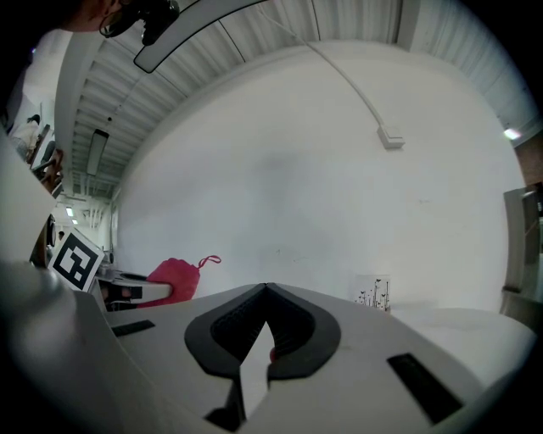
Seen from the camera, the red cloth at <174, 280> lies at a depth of 0.183 meters.
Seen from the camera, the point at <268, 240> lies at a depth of 0.473 meters.
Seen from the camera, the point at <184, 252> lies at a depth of 0.628 meters.
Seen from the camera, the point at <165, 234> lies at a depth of 0.717 meters.
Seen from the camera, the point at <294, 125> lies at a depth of 0.484 meters.
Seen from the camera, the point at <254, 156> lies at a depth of 0.536 meters.
